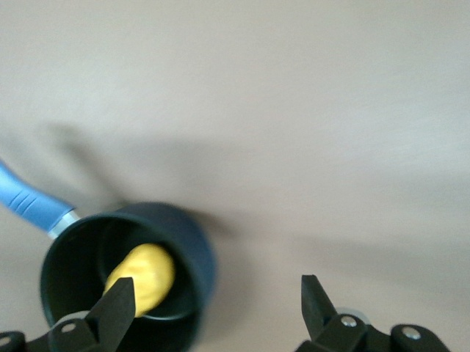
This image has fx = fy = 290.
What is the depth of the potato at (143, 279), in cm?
33.7
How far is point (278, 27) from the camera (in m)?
0.294
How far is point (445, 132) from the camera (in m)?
0.283
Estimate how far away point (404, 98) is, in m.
0.285
